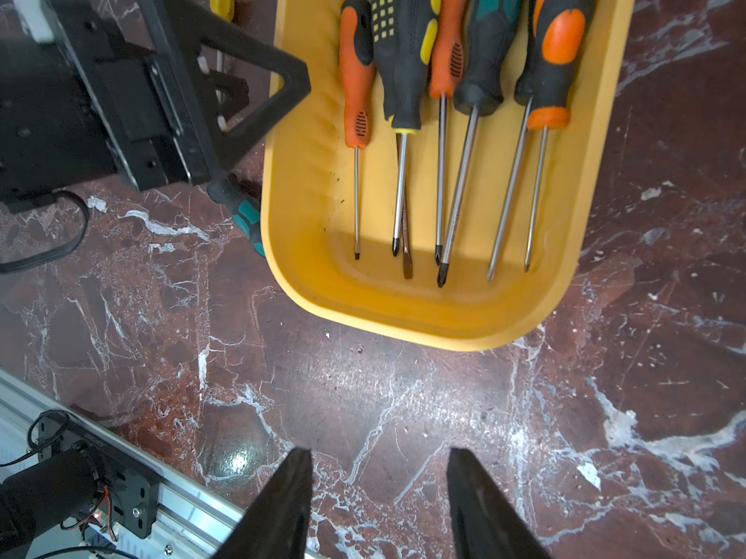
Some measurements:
To get closer to the green-handled screwdriver at pixel (x=492, y=24), which way should the gripper slide sideways in the camera's view, right or left? Answer in JSON.
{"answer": "right"}
Suppose the planner mirrors the frame horizontally. Which side, left or right, holds the green-handled screwdriver at pixel (x=492, y=24)? Answer in JSON.
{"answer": "left"}
